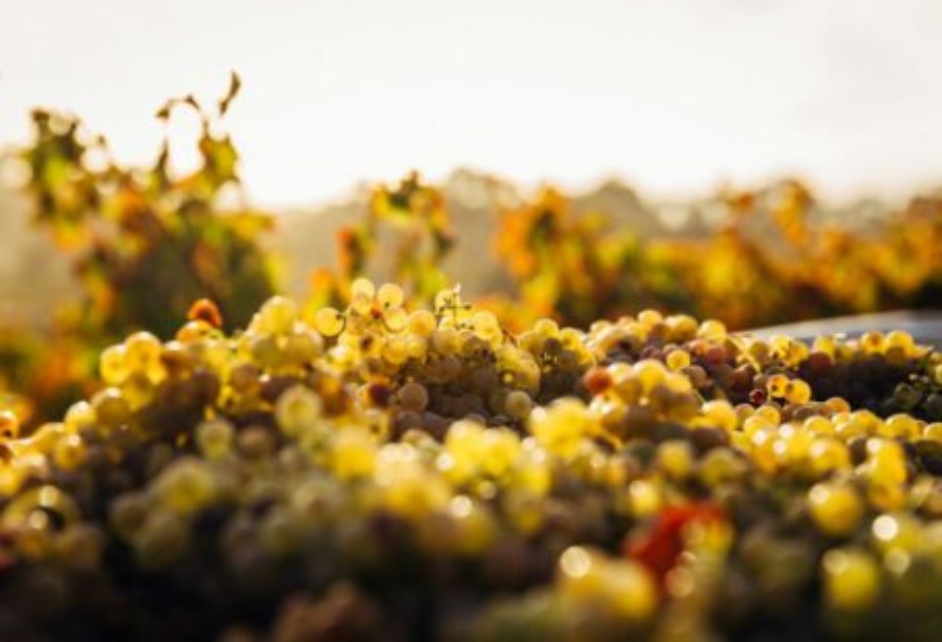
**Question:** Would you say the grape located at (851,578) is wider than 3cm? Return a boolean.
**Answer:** False

